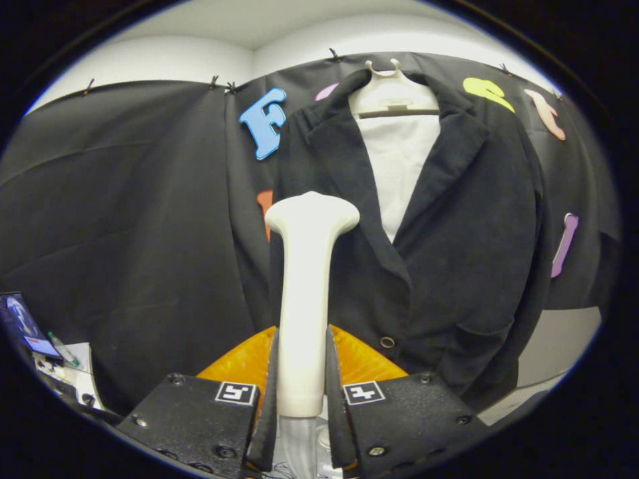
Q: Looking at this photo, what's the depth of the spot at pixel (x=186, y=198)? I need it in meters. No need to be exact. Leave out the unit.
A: 0.70
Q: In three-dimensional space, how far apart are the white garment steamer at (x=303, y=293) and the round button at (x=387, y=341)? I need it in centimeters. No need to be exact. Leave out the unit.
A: 20
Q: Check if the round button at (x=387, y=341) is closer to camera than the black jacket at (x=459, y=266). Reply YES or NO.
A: NO.
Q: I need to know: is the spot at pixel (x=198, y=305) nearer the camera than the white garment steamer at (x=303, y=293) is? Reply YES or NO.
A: NO.
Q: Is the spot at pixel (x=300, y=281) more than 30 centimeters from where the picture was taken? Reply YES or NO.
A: NO.
